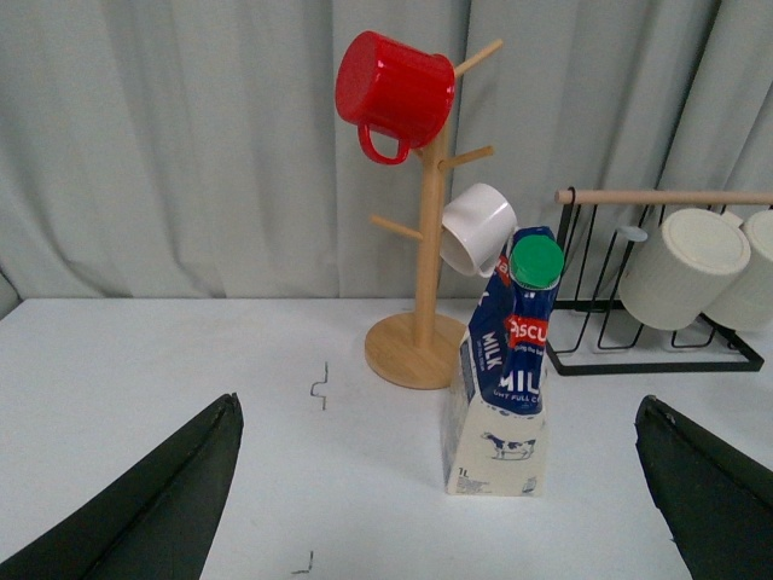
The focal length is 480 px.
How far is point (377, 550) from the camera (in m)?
0.336
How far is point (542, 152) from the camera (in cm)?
50.0
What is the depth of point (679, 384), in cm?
49.5
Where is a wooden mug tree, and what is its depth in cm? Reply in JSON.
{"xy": [412, 347], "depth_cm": 51.7}
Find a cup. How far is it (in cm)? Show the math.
Location: (395, 90)
Edge pixels: (371, 158), (409, 46)
Span in pixels = √((409 − 371)² + (158 − 46)²) = 118 px
Actual span ≈ 8.3 cm
Distance from the camera = focal length × actual span ÷ span in pixels = 480 × 8.3 ÷ 118 = 33.8 cm
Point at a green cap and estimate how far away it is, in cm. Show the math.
Location: (538, 256)
Edge pixels: (511, 261), (563, 261)
Span in pixels = 563 − 511 = 52 px
Actual span ≈ 2.9 cm
Distance from the camera = focal length × actual span ÷ span in pixels = 480 × 2.9 ÷ 52 = 26.8 cm
